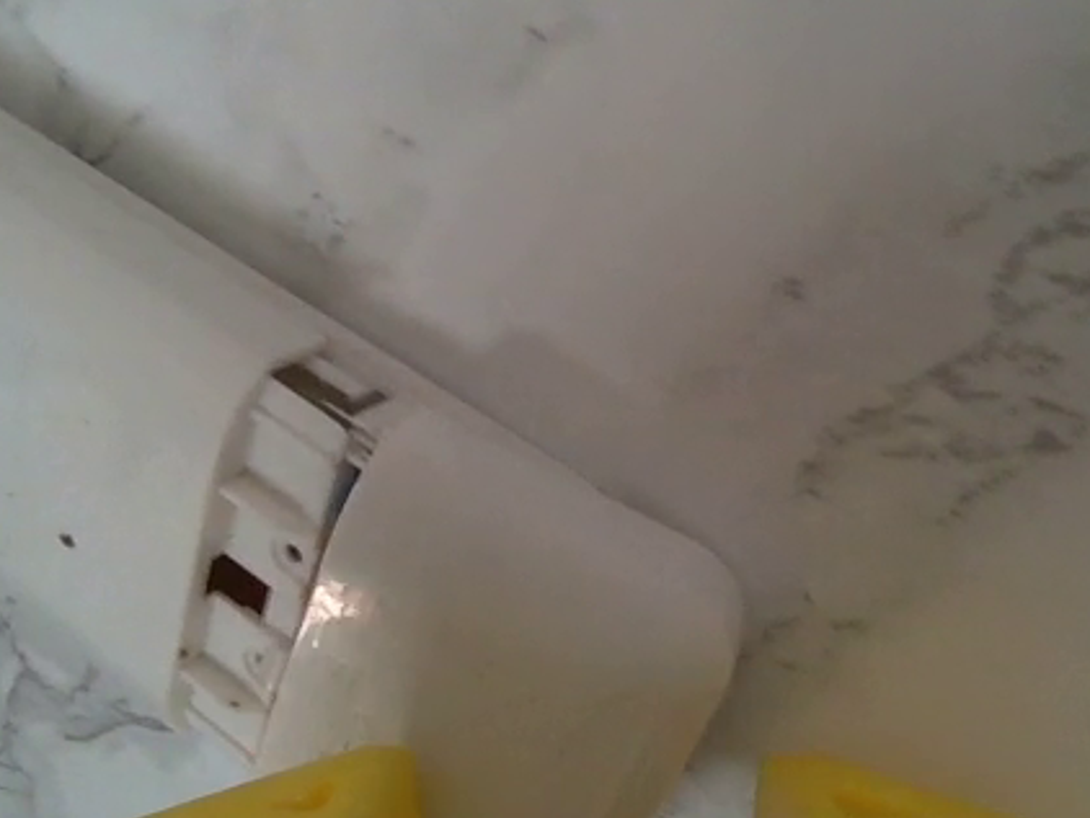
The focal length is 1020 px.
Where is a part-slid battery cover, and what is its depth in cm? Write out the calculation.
Pixel: (533, 685)
Edge pixels: (307, 612), (657, 811)
Span in the image = sqrt((657 - 307)^2 + (811 - 612)^2) = 403 px
True span: about 3.6 cm
Distance from the camera = focal length * true span / span in the image = 1020 * 3.6 / 403 = 9.1 cm
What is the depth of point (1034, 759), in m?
0.083
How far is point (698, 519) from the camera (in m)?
0.092
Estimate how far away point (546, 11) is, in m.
0.085
